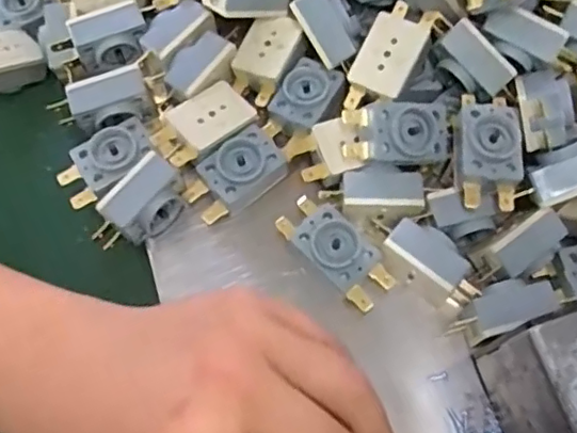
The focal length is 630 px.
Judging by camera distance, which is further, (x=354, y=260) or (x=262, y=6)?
(x=262, y=6)

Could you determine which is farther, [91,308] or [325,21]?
[325,21]

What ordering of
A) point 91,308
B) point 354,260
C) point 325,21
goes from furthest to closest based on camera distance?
1. point 325,21
2. point 354,260
3. point 91,308

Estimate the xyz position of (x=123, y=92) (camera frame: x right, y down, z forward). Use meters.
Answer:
(-0.080, -0.060, 0.308)

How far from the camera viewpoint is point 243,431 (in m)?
0.192

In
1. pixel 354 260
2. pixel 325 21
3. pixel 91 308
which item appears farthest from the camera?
pixel 325 21

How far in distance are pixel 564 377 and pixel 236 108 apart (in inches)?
7.40

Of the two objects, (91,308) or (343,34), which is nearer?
(91,308)

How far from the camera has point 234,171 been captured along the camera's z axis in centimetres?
29.5

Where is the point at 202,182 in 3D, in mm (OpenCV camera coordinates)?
(-41, -16, 303)

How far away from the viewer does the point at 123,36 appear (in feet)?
1.061

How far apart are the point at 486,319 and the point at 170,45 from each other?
0.656 feet

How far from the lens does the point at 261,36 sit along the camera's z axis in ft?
1.048

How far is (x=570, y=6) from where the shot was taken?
29.2 cm

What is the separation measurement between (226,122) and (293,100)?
35 millimetres

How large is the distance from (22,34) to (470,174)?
25.7 cm

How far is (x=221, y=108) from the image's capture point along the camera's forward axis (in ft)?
1.001

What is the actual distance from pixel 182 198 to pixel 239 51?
8.0cm

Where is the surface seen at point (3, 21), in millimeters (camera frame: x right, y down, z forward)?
(-161, -110, 364)

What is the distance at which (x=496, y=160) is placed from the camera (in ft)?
0.888

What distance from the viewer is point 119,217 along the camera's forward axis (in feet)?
0.929

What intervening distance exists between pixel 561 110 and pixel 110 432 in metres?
0.219

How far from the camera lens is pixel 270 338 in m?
0.216
